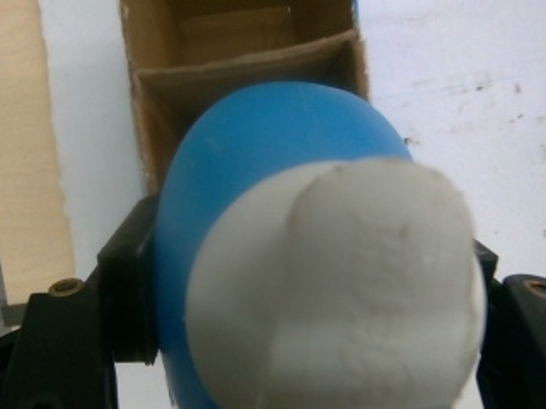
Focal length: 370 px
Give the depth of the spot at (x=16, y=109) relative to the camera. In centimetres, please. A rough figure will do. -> 33
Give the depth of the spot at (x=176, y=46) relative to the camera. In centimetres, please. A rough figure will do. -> 28
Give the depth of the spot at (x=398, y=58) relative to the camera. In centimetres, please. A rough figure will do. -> 32
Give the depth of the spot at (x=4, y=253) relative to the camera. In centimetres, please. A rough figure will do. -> 33
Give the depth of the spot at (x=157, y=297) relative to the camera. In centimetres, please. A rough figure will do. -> 8
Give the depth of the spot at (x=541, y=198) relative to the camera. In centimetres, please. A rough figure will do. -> 33
